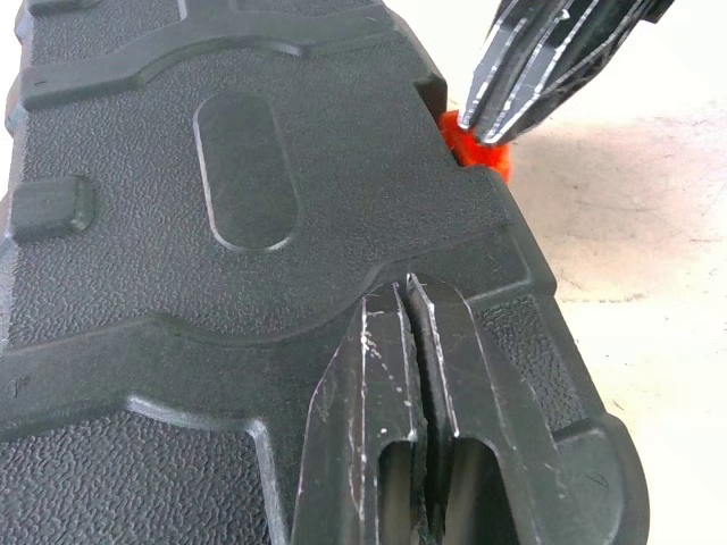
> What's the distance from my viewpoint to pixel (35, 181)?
122 millimeters
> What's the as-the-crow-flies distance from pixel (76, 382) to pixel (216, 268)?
39 millimeters
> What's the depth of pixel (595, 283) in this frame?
155 millimeters
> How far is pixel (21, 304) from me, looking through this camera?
103 millimeters
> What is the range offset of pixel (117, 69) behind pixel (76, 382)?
53 millimeters
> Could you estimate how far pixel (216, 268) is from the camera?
112 millimeters
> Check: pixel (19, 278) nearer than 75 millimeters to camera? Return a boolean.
False
